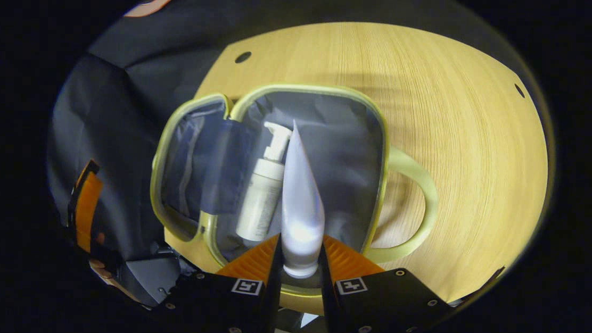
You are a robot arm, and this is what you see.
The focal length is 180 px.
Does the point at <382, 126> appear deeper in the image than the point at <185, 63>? Nope
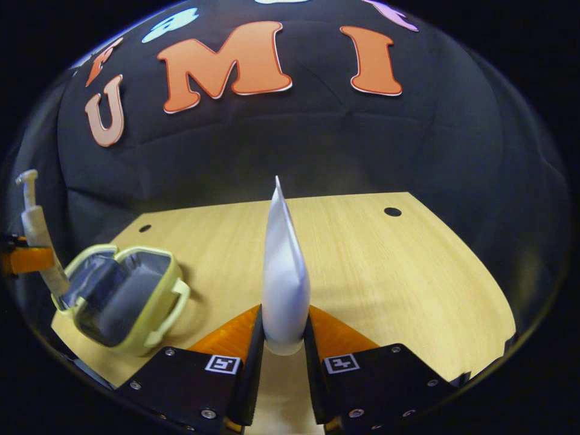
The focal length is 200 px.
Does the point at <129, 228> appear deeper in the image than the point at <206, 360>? Yep
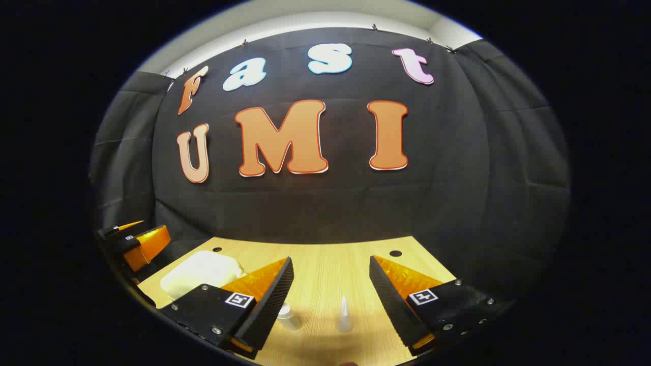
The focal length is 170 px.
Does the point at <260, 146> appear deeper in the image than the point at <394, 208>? Nope
